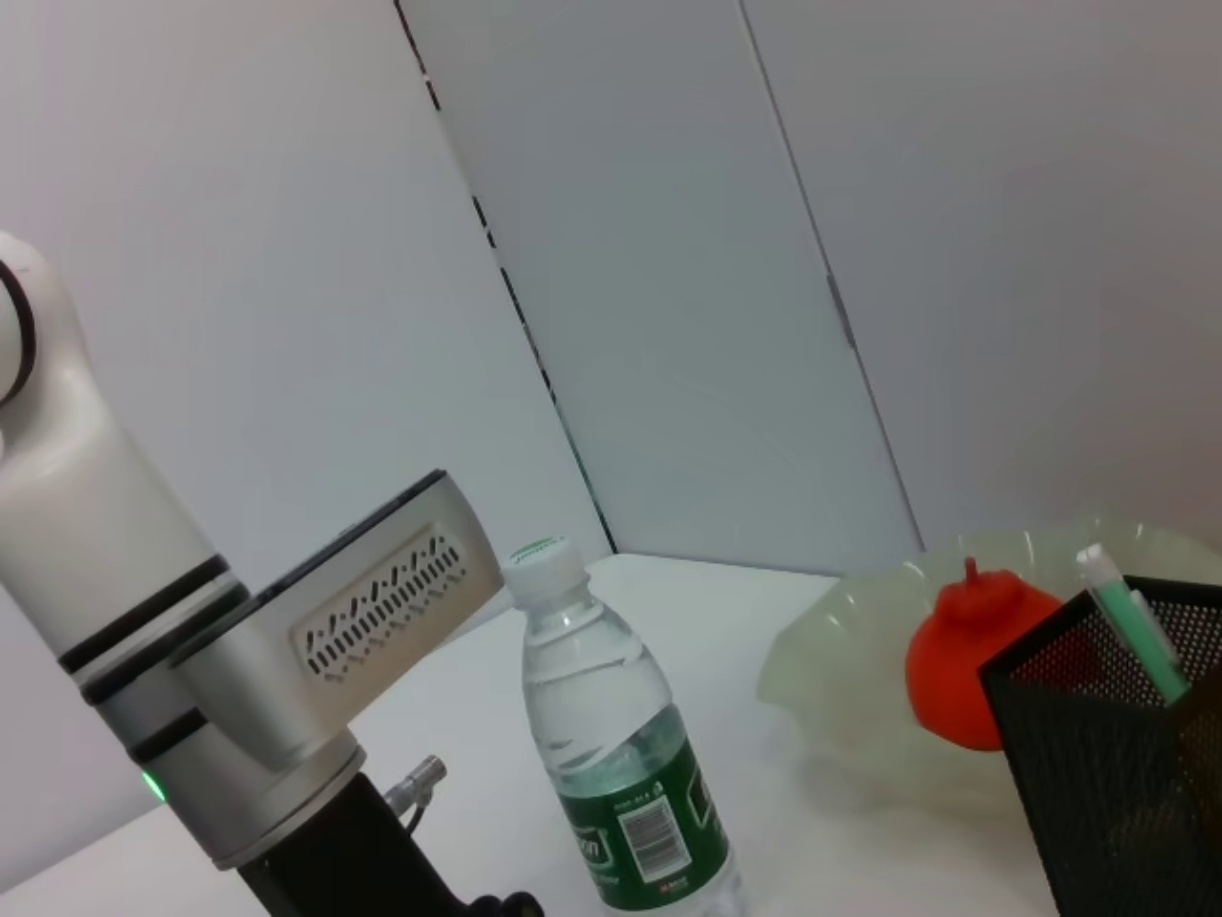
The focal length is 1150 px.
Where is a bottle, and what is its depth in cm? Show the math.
Pixel: (617, 776)
Edges: (543, 765), (678, 713)
Size in the image = sqrt((678 - 543)**2 + (765 - 713)**2) = 145 px
True size ~ 5.9 cm
Depth = focal length * true size / size in the image = 1150 * 5.9 / 145 = 46.8 cm
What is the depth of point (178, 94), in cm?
89.4
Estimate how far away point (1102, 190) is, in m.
0.53
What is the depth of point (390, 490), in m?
0.98
